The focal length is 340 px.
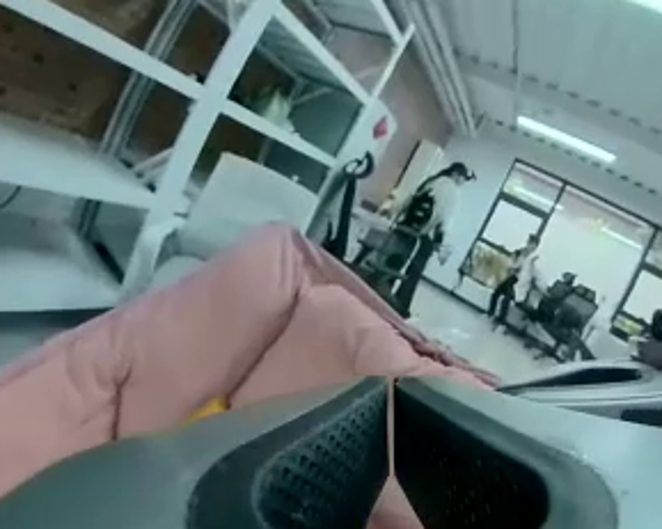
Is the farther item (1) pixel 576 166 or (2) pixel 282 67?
(1) pixel 576 166

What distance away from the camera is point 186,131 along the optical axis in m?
1.151

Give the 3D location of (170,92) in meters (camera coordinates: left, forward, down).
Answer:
(0.846, 1.585, -0.847)

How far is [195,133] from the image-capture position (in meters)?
1.183

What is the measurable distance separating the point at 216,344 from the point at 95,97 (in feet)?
5.047

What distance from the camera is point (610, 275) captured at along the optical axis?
4152 mm

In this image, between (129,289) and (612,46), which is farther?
(612,46)

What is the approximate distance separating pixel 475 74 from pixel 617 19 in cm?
186.0

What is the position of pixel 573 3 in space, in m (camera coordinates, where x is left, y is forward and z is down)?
(-1.710, 1.670, -1.850)

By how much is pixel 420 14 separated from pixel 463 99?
1.607 meters

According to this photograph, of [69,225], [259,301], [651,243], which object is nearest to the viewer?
[259,301]

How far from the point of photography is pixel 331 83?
197.4 cm

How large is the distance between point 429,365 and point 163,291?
0.353 meters

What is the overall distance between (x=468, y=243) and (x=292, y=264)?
518.8 cm

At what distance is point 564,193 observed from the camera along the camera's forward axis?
4.457 metres

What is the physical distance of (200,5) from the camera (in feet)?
4.559

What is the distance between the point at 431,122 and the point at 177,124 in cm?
368.6

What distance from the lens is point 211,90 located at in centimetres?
112.8

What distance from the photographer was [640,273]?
3900 mm

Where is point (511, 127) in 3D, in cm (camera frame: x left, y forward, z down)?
(-278.8, 461.1, -210.0)

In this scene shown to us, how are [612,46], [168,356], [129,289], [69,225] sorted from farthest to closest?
1. [612,46]
2. [69,225]
3. [129,289]
4. [168,356]

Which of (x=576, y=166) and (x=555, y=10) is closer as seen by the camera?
(x=555, y=10)

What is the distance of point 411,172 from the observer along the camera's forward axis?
14.407 feet
